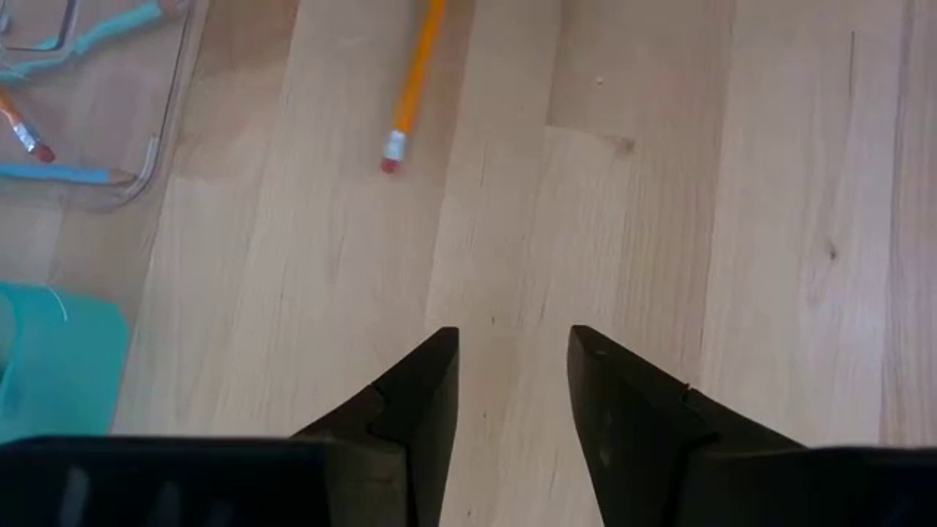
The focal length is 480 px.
<question>How far away from the fingertips is the orange pencil at (407,104)?</question>
<answer>Something like 178 millimetres.</answer>
<question>How far away from the fingertips is the teal bin at (63,330)?</question>
<answer>Something like 190 millimetres.</answer>
